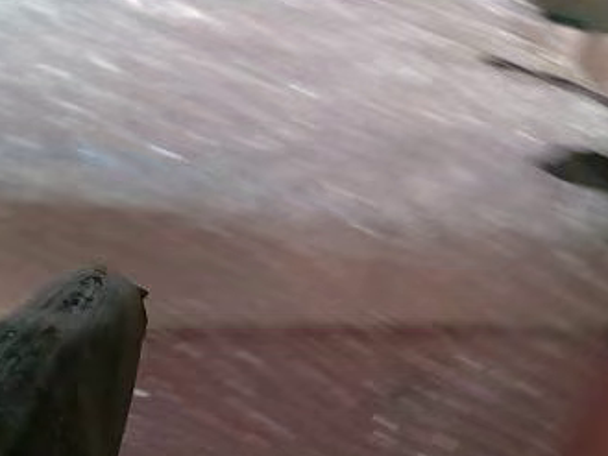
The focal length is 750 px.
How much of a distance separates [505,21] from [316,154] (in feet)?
0.504

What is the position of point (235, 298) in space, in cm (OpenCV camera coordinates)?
(-2.1, 2.2, 22.7)

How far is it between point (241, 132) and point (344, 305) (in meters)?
0.064

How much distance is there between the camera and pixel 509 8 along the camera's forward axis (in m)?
0.343

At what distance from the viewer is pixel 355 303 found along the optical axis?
23.5 cm

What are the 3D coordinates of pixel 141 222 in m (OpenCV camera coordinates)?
(-0.045, -0.002, 0.205)

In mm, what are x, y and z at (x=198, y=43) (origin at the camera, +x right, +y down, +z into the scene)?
(-34, -60, 239)

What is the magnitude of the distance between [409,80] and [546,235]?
0.069 meters

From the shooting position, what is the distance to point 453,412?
0.276 m

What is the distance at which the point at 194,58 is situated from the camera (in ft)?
0.769

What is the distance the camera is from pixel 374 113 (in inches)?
9.19

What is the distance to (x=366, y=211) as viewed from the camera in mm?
217

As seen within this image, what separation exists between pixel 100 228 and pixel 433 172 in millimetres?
100

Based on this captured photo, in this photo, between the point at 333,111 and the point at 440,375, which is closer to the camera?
the point at 333,111

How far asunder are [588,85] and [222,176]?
0.169m

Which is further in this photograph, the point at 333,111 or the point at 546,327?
the point at 546,327

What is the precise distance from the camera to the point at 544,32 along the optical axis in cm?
32.8

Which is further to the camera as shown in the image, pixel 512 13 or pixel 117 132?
pixel 512 13

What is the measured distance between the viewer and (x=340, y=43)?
25.8cm

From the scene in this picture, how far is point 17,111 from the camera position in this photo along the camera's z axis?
0.675 ft

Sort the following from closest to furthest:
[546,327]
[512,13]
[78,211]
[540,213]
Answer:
[78,211], [540,213], [546,327], [512,13]

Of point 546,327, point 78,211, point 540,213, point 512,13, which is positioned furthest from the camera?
point 512,13

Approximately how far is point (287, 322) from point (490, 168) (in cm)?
8.1
